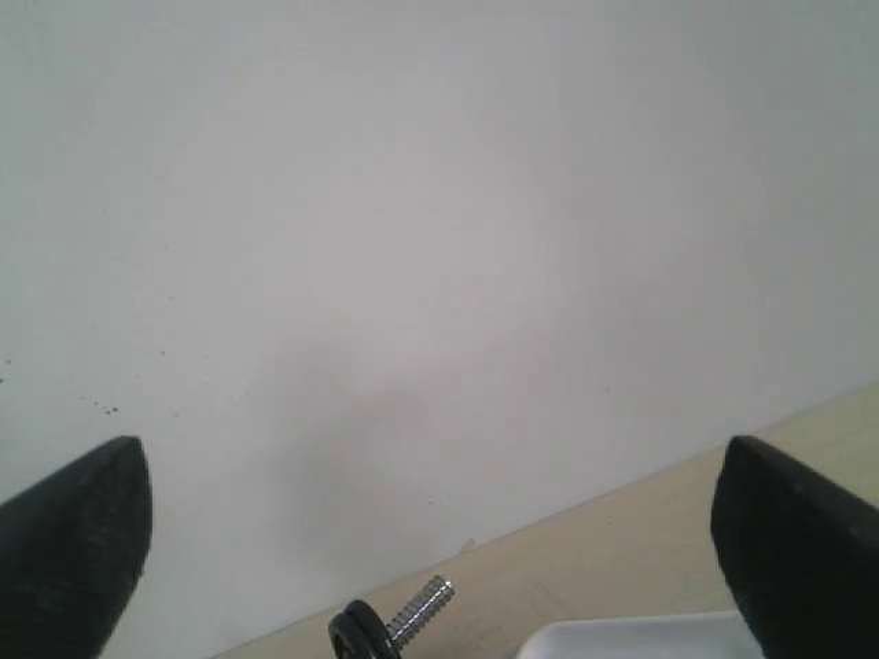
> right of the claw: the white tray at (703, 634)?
Yes.
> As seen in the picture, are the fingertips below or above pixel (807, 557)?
Above.
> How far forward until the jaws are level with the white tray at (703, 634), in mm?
256
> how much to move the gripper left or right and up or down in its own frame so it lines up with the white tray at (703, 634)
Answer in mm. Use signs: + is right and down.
(187, 308)
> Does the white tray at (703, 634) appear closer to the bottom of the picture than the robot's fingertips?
Yes.
